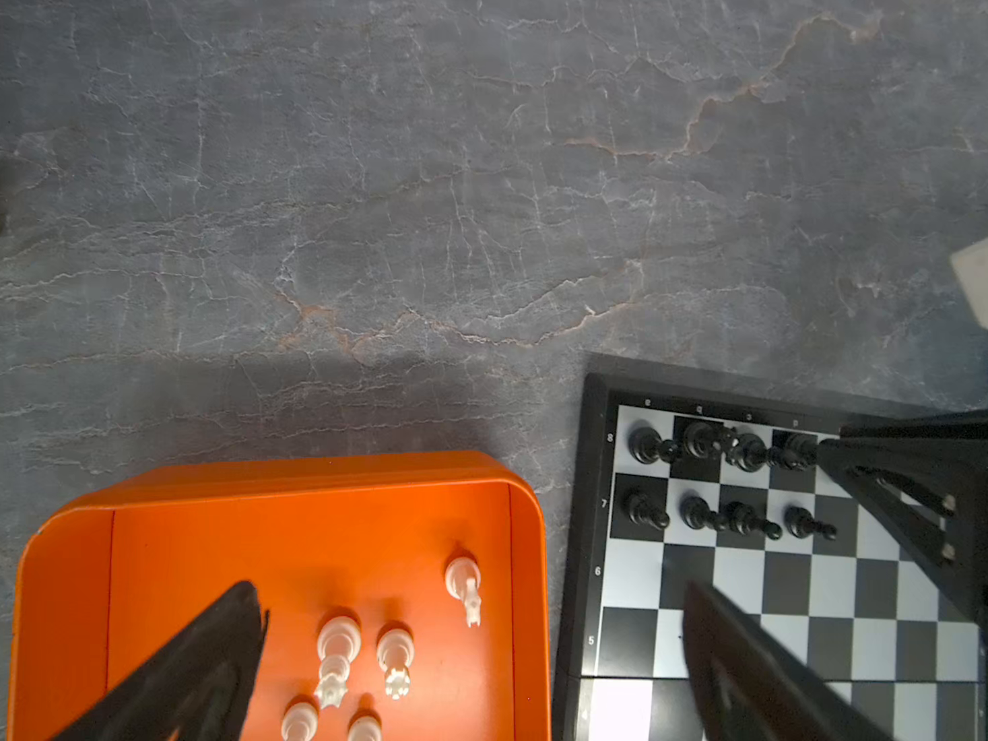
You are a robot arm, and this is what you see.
Q1. Scanning the photo from its right edge to its left, does the centre come before or after the board @ 848,604?
A1. after

Q2. The board @ 848,604 sits toward which compass direction, east or west, if this photo was taken with the camera level and looking south?
A2. west

